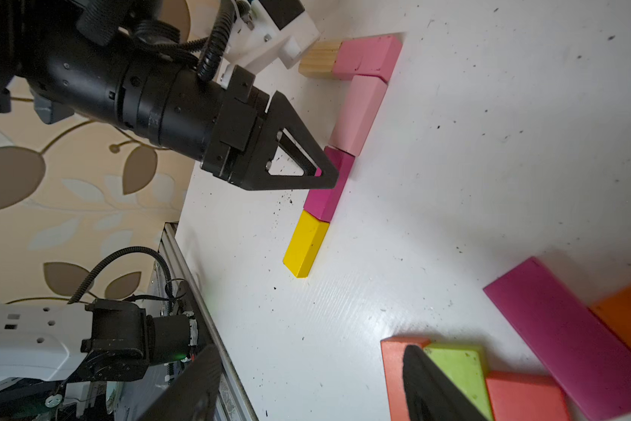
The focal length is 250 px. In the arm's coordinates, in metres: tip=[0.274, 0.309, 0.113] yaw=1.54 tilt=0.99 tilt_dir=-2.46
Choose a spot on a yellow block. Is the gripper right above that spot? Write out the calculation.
Yellow block: pixel (306, 244)
Where the gripper would land: (422, 327)
Gap right in the picture ≈ -0.097 m
Gap up in the picture ≈ 0.057 m
Picture right, in the arm's axes = (cos(yaw), sin(yaw)) = (cos(1.54), sin(1.54)) = (0.031, 1.000)
Picture up, in the arm's axes = (-sin(yaw), cos(yaw)) = (-1.000, 0.031)
Move = gap right × picture right + gap up × picture up = -0.097 × (0.031, 1.000) + 0.057 × (-1.000, 0.031) = (-0.060, -0.095) m
Target = tip + move = (0.274, 0.309) + (-0.060, -0.095) = (0.214, 0.214) m
Length of the move = √((-0.060)² + (-0.095)²) = 0.112 m
Lined up (within 0.02 m)? 0.112 ≥ 0.02, so no
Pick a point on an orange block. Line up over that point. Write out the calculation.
Orange block: pixel (391, 380)
Where the gripper would land: (422, 327)
Gap right in the picture ≈ -0.016 m
Gap up in the picture ≈ -0.031 m
Picture right, in the arm's axes = (cos(yaw), sin(yaw)) = (cos(1.54), sin(1.54)) = (0.031, 1.000)
Picture up, in the arm's axes = (-sin(yaw), cos(yaw)) = (-1.000, 0.031)
Move = gap right × picture right + gap up × picture up = -0.016 × (0.031, 1.000) + (-0.031) × (-1.000, 0.031) = (0.031, -0.017) m
Target = tip + move = (0.274, 0.309) + (0.031, -0.017) = (0.305, 0.292) m
Length of the move = √(0.031² + (-0.017)²) = 0.035 m
Lined up before the move (within 0.02 m)? 0.035 ≥ 0.02, so no
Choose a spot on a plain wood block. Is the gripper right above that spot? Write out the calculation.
Plain wood block: pixel (318, 60)
Where the gripper would land: (422, 327)
Gap right in the picture ≈ -0.078 m
Gap up in the picture ≈ 0.233 m
Picture right, in the arm's axes = (cos(yaw), sin(yaw)) = (cos(1.54), sin(1.54)) = (0.031, 1.000)
Picture up, in the arm's axes = (-sin(yaw), cos(yaw)) = (-1.000, 0.031)
Move = gap right × picture right + gap up × picture up = -0.078 × (0.031, 1.000) + 0.233 × (-1.000, 0.031) = (-0.235, -0.071) m
Target = tip + move = (0.274, 0.309) + (-0.235, -0.071) = (0.039, 0.238) m
Length of the move = √((-0.235)² + (-0.071)²) = 0.245 m
Lined up (within 0.02 m)? 0.245 ≥ 0.02, so no
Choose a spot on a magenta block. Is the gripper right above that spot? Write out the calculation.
Magenta block: pixel (327, 191)
Where the gripper would land: (422, 327)
Gap right in the picture ≈ -0.069 m
Gap up in the picture ≈ 0.099 m
Picture right, in the arm's axes = (cos(yaw), sin(yaw)) = (cos(1.54), sin(1.54)) = (0.031, 1.000)
Picture up, in the arm's axes = (-sin(yaw), cos(yaw)) = (-1.000, 0.031)
Move = gap right × picture right + gap up × picture up = -0.069 × (0.031, 1.000) + 0.099 × (-1.000, 0.031) = (-0.101, -0.066) m
Target = tip + move = (0.274, 0.309) + (-0.101, -0.066) = (0.173, 0.243) m
Length of the move = √((-0.101)² + (-0.066)²) = 0.121 m
Lined up (within 0.02 m)? 0.121 ≥ 0.02, so no
